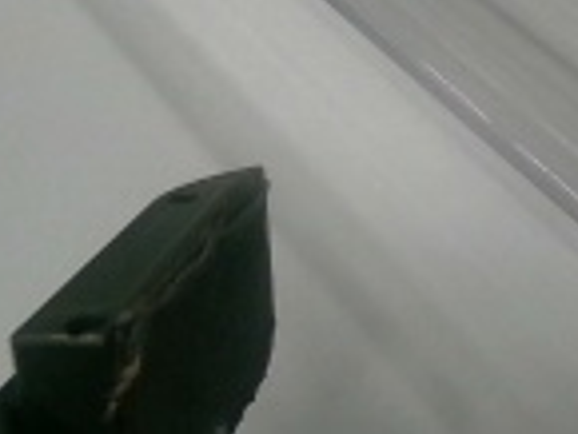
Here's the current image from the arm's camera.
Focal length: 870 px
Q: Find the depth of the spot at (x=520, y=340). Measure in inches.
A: Roughly 4.9 in
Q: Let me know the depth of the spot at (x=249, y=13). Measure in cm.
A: Roughly 17.9 cm
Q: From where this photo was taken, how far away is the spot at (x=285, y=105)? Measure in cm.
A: Roughly 16.1 cm
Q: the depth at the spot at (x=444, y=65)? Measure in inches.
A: Roughly 6.4 in
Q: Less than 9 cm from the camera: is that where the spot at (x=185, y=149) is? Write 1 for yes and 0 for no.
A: 0
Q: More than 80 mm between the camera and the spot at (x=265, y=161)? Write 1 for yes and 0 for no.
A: 1
